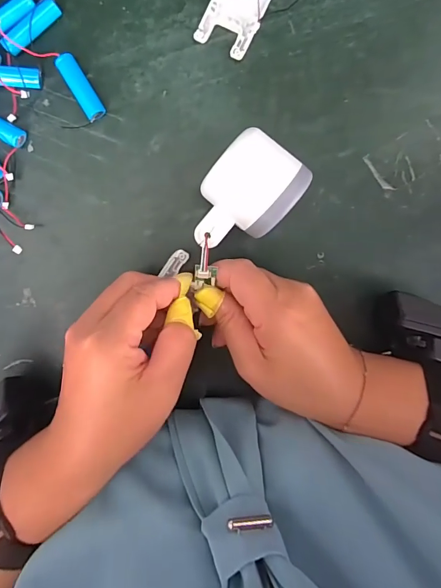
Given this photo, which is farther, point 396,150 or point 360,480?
point 396,150

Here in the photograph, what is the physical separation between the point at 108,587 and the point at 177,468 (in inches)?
2.54

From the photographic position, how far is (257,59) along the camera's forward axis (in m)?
0.261

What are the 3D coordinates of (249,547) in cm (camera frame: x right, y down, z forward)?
(1.2, 11.9, 21.3)

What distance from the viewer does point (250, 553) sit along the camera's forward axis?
21.2 cm

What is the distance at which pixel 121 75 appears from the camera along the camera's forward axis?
255 millimetres

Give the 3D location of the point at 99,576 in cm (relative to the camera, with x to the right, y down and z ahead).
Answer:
(-6.5, 14.1, 22.0)

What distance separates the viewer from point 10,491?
0.244m

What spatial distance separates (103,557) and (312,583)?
0.352 feet

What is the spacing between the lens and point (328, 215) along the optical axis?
11.38 inches

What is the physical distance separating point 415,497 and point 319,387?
67 millimetres

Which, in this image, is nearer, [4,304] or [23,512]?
[23,512]

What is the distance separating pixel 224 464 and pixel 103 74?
281 mm

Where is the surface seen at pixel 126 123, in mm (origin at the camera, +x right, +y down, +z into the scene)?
(-73, -134, 264)

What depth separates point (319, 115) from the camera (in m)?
0.273

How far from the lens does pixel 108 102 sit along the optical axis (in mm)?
259

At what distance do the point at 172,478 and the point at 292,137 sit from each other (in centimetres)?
24.5

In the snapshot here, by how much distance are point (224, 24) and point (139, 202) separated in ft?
0.495

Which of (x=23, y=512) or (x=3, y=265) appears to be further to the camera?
(x=3, y=265)

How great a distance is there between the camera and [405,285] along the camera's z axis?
300 millimetres

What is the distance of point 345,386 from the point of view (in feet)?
0.840
